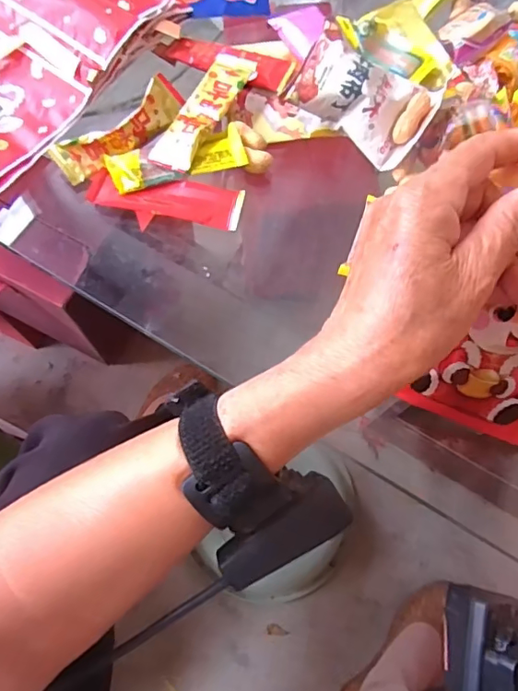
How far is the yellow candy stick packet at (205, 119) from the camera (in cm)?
38.6
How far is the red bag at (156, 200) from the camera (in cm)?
37.1
